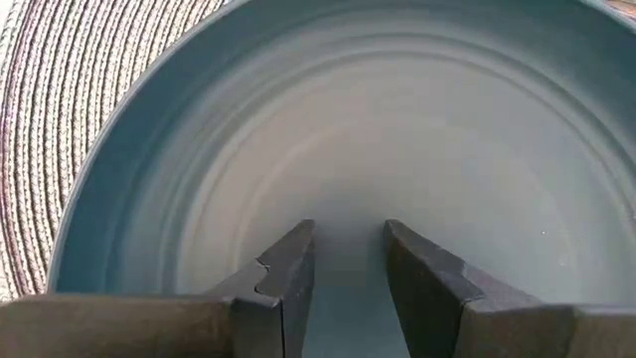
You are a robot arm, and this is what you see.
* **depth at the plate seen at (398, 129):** 11.9 cm
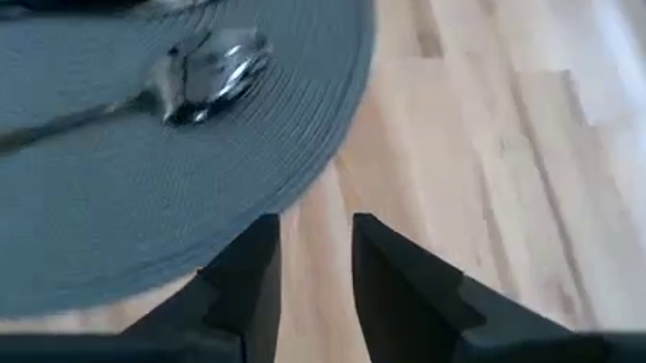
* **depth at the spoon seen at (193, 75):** 23.8 cm
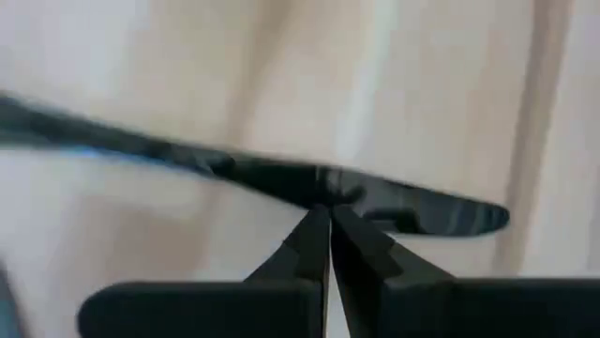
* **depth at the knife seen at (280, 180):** 11.8 cm
